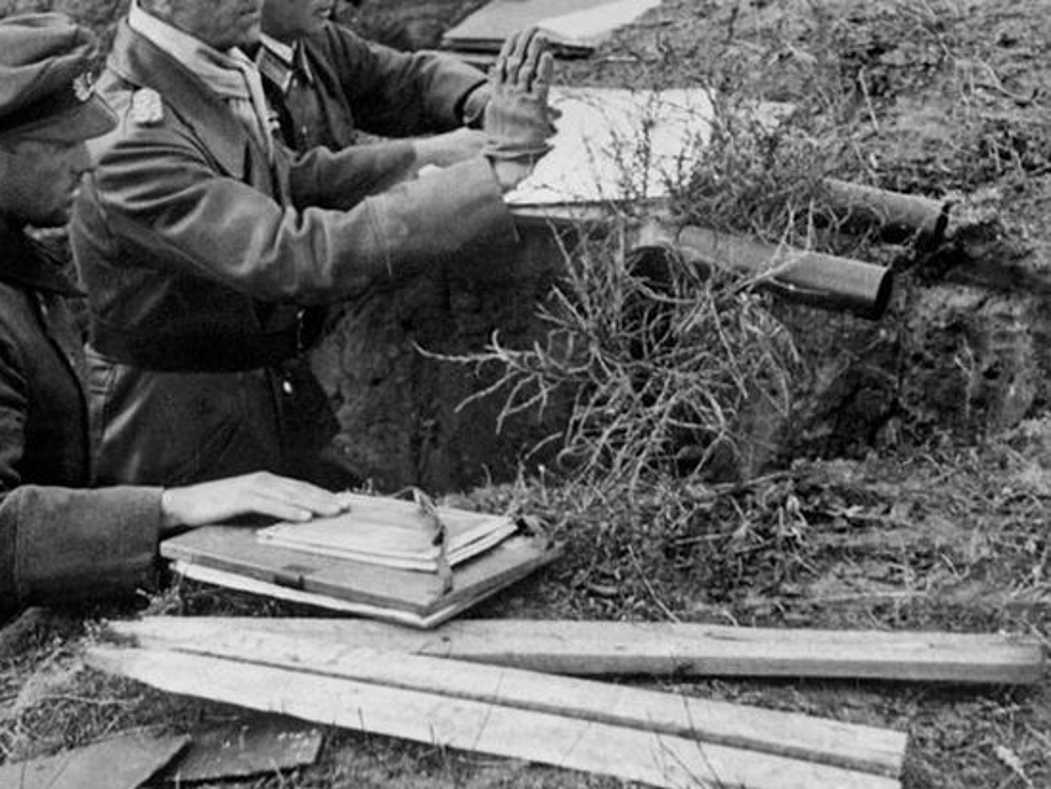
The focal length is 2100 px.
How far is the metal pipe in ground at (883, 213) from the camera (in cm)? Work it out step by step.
Endpoints: (819, 195), (947, 225)
Real size ≈ 28.0 cm
Size in the image = √((947 - 819)² + (225 - 195)²) = 131 px
Distance = focal length · real size / size in the image = 2100 · 28.0 / 131 = 448.9 cm
